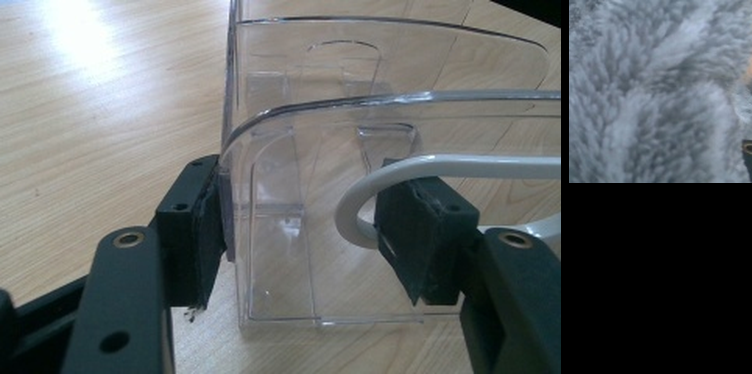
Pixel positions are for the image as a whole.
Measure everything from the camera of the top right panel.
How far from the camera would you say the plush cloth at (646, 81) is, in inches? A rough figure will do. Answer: Roughly 2 inches from the viewpoint.
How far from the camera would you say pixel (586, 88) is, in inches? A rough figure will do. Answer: Roughly 2 inches from the viewpoint.
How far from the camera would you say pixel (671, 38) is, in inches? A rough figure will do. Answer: Roughly 2 inches from the viewpoint.
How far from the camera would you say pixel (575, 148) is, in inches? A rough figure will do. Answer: Roughly 2 inches from the viewpoint.
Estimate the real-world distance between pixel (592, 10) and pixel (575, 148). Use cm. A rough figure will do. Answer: I get 3 centimetres.
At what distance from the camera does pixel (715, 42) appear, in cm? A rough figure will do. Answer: Pixel (715, 42) sits about 6 centimetres away.
